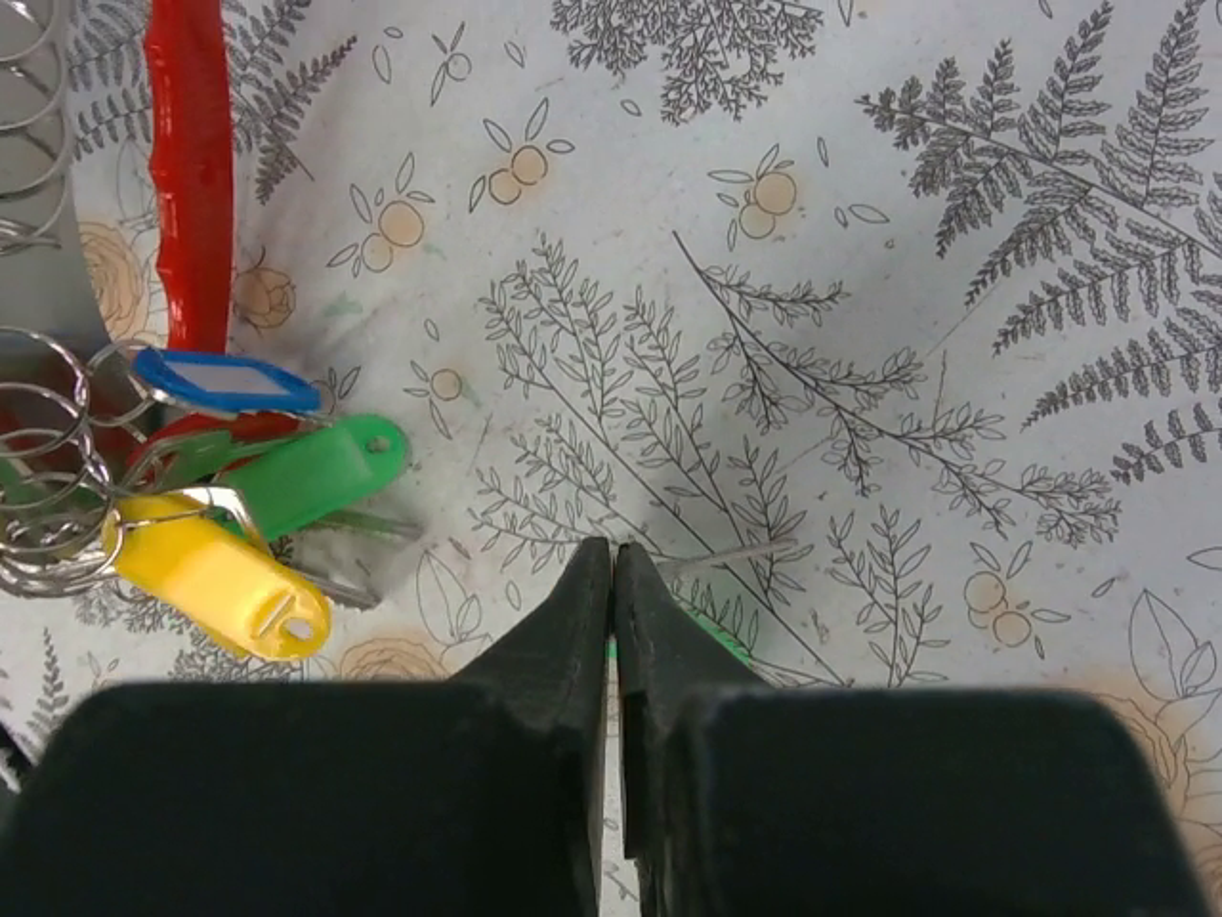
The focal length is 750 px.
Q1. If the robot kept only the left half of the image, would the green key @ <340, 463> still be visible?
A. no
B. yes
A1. B. yes

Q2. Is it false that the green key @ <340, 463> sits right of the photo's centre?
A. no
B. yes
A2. B. yes

